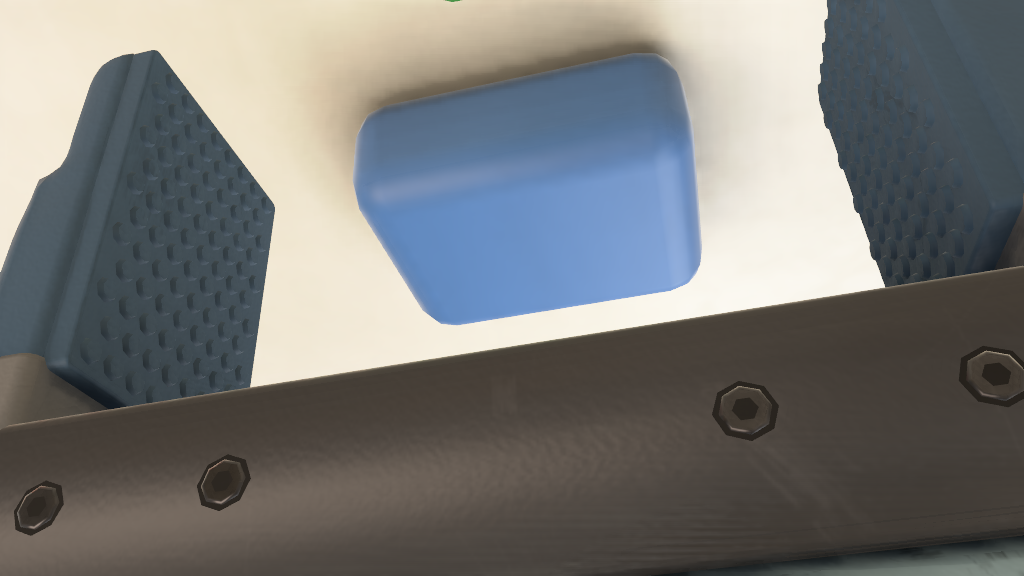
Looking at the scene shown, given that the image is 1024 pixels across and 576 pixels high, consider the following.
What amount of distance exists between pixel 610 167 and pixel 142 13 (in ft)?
0.527

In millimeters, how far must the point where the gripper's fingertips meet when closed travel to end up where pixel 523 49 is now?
170

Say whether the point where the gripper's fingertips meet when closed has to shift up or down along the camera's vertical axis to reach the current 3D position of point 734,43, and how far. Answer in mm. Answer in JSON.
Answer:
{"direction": "up", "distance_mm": 53}

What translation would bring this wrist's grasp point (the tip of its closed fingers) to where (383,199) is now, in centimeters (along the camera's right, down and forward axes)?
(-4.3, 0.3, 15.3)

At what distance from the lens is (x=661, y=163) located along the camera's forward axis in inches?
10.60

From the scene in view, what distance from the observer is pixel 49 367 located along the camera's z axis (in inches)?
3.61

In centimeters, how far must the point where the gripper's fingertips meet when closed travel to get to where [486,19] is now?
16.2

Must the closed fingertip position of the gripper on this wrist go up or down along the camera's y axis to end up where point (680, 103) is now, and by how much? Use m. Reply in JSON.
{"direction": "up", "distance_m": 0.028}

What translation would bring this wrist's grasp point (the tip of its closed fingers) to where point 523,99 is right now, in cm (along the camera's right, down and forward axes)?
(0.5, -3.1, 15.4)

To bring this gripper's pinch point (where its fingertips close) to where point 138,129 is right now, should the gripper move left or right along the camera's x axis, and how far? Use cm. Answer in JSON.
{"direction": "left", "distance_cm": 5.0}

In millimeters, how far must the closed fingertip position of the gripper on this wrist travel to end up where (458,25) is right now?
163

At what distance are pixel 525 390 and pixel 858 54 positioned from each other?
6.9 cm

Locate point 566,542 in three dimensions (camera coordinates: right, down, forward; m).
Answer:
(0.004, 0.019, 0.061)

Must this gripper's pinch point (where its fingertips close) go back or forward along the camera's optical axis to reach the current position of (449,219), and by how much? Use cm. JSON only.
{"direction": "forward", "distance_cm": 16.0}

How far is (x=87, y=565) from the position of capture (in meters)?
0.069

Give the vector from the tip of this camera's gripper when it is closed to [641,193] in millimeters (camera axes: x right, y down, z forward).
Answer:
(45, 1, 153)

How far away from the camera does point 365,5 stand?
27.1 centimetres

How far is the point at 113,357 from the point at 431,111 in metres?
0.204

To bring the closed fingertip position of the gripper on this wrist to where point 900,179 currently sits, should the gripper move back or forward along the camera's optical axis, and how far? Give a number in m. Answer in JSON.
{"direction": "back", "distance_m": 0.030}

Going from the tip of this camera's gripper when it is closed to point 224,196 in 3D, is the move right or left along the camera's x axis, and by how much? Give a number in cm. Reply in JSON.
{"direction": "left", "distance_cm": 4.5}
